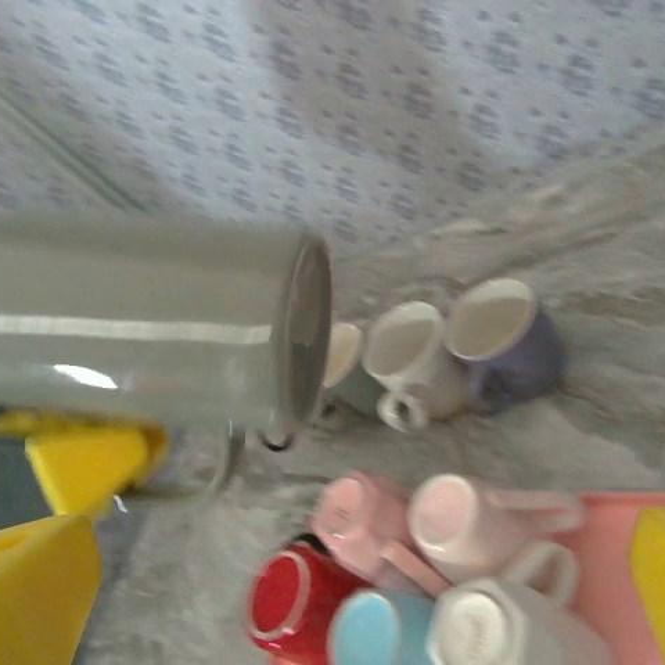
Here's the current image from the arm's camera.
Query: To slide the purple mug seen at <513, 349> away from the centre of the photo, which side of it should you push on, right or left?
Result: left
Query: If I tell the robot to shift its gripper rightward in the camera frame, will that help it reach the white mug seen at <435, 381>?
Result: yes
Query: If this photo were placed immediately to the right of another photo, would the purple mug seen at <513, 349> be closer to the join than to this photo's outer edge?
Result: no
